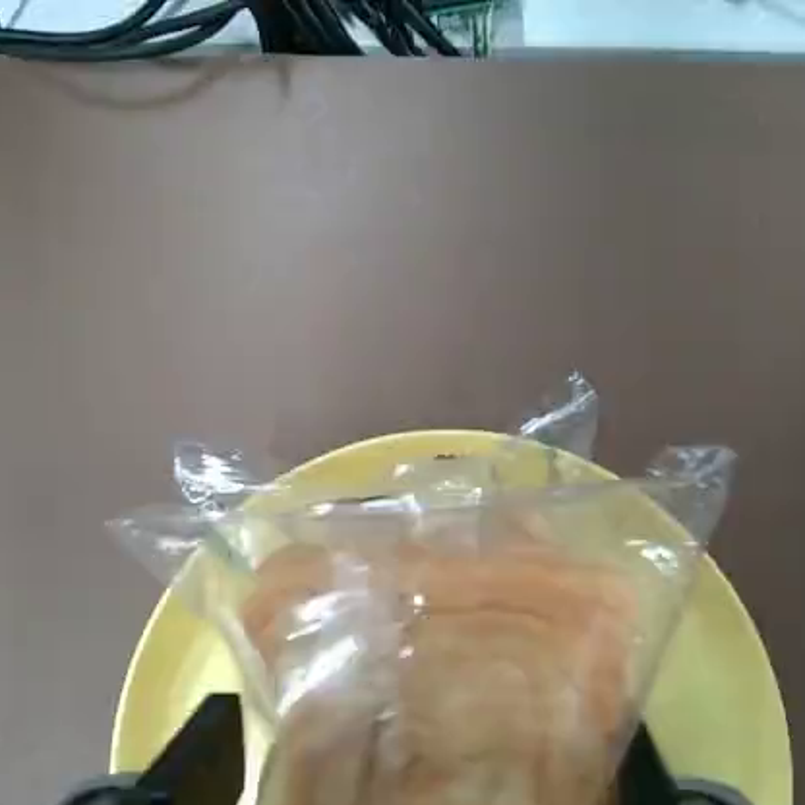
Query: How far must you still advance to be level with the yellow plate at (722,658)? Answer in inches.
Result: Still 2.4 in.
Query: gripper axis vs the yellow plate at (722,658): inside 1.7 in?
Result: no
